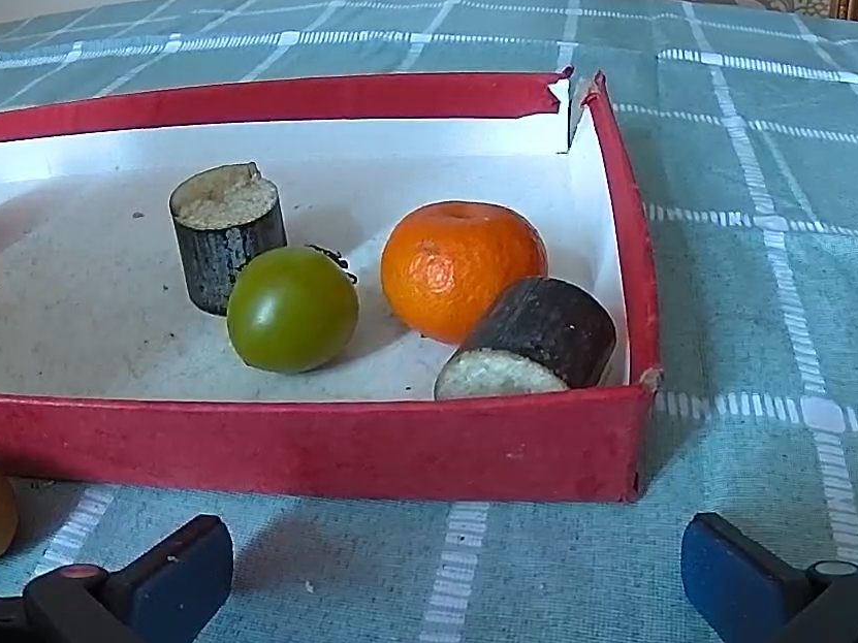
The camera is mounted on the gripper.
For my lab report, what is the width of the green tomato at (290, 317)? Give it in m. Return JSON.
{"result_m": 0.035}
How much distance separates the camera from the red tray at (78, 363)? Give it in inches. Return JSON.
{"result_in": 8.4}
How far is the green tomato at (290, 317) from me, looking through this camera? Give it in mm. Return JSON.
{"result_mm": 192}
